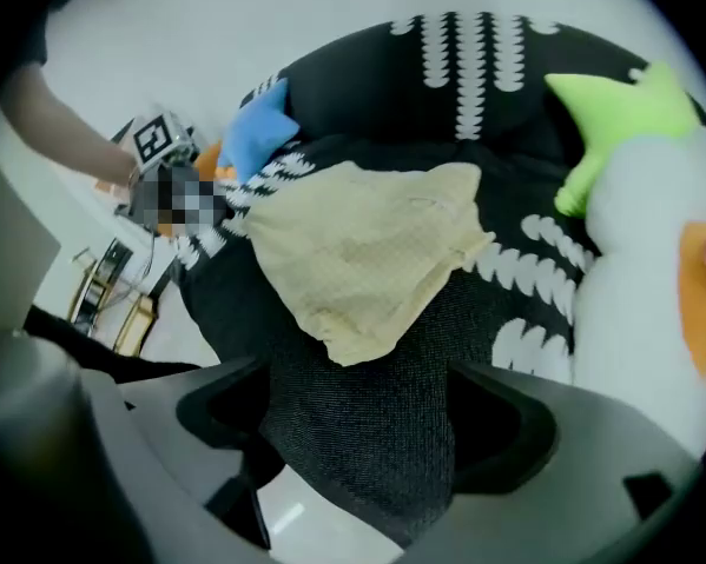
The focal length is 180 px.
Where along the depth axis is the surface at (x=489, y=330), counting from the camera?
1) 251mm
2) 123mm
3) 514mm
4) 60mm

2

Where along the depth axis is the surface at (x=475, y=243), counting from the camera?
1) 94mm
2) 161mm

2

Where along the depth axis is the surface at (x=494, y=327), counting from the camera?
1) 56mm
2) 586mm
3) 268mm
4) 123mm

4

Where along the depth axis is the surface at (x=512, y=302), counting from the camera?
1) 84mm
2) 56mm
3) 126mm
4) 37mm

3

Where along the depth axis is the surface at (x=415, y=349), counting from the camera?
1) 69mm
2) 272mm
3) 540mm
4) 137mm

4

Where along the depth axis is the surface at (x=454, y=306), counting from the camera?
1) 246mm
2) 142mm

2

